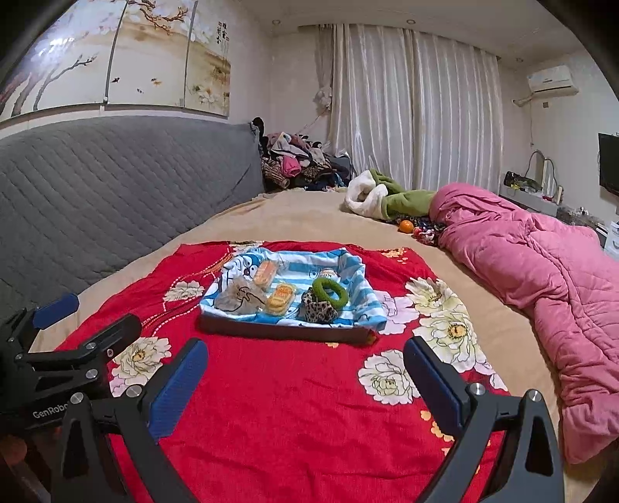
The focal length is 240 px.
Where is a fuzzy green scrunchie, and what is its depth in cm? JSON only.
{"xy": [321, 283], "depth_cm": 43.8}
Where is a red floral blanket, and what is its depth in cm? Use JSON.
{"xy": [286, 421], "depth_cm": 24.2}
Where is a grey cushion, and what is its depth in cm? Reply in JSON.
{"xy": [177, 178], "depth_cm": 91.3}
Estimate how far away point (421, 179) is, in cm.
231.0
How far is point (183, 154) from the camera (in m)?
0.94
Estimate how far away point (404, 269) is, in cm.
56.3
